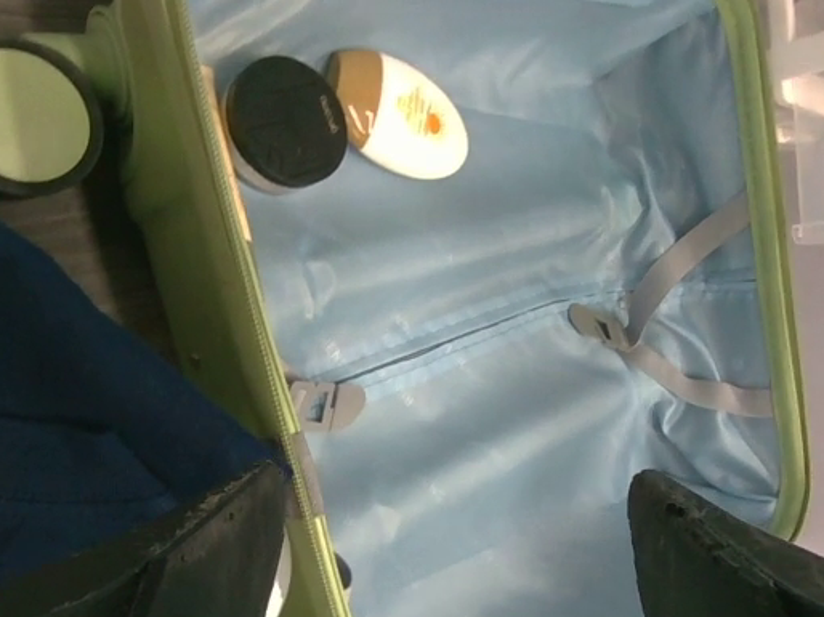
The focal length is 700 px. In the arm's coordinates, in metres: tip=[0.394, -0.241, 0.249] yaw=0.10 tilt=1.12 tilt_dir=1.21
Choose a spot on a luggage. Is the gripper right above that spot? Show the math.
Luggage: pixel (513, 321)
Going straight down, the gripper lands at: (124, 452)
Gap right in the image ~ 0.245 m
Gap up in the image ~ 0.085 m
Image right, in the arm's axes = (cos(yaw), sin(yaw)) = (cos(0.10), sin(0.10)) = (0.995, 0.100)
Image up, in the arm's axes = (-sin(yaw), cos(yaw)) = (-0.100, 0.995)
Move = gap right * image right + gap up * image up = 0.245 * (0.995, 0.100) + 0.085 * (-0.100, 0.995) = (0.235, 0.109) m
Goal = tip + move = (0.394, -0.241) + (0.235, 0.109) = (0.629, -0.132) m
Length of the move = sqrt(0.235**2 + 0.109**2) = 0.259 m
Lined up (within 0.02 m)? 0.259 >= 0.02, so no
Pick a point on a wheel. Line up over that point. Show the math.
Wheel: pixel (8, 108)
Going straight down, the gripper lands at: (124, 452)
Gap right in the image ~ -0.058 m
Gap up in the image ~ 0.124 m
Image right, in the arm's axes = (cos(yaw), sin(yaw)) = (cos(0.10), sin(0.10)) = (0.995, 0.100)
Image up, in the arm's axes = (-sin(yaw), cos(yaw)) = (-0.100, 0.995)
Move = gap right * image right + gap up * image up = -0.058 * (0.995, 0.100) + 0.124 * (-0.100, 0.995) = (-0.070, 0.118) m
Goal = tip + move = (0.394, -0.241) + (-0.070, 0.118) = (0.324, -0.123) m
Length of the move = sqrt((-0.070)**2 + 0.118**2) = 0.137 m
Lined up already (within 0.02 m)? 0.137 >= 0.02, so no
